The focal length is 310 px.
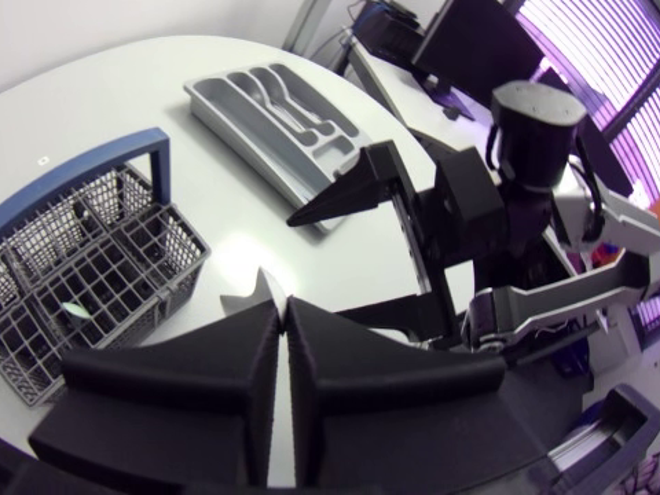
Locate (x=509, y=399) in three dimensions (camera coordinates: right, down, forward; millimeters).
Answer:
(1076, 889, 1447)

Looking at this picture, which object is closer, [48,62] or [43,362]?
[43,362]

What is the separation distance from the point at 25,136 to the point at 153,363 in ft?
1.83

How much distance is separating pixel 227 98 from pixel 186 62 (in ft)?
0.64

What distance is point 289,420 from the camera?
0.33m

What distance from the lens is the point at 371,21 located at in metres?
1.06

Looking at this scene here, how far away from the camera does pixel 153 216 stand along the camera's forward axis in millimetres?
247

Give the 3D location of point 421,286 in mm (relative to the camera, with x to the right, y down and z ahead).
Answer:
(64, 28, 212)

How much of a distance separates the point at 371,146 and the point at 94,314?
0.26 metres

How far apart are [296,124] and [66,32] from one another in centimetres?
56.0

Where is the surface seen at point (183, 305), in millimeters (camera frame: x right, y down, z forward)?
(-171, 72, 337)

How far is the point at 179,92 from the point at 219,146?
0.557ft

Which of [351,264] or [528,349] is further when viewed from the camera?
[528,349]

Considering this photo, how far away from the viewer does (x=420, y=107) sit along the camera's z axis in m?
1.05

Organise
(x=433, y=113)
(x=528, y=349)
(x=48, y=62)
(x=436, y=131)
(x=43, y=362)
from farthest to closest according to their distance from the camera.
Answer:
(x=528, y=349), (x=433, y=113), (x=436, y=131), (x=48, y=62), (x=43, y=362)

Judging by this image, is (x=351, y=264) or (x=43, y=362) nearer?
(x=43, y=362)

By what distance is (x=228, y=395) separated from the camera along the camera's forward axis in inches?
1.41

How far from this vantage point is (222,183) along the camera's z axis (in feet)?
1.48

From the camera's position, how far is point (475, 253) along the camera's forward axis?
201 mm

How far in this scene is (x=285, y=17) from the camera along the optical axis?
1.00 meters

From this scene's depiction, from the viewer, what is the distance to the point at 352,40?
1.16 metres

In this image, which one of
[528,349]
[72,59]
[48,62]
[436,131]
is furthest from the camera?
[528,349]

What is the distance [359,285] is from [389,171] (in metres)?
0.29
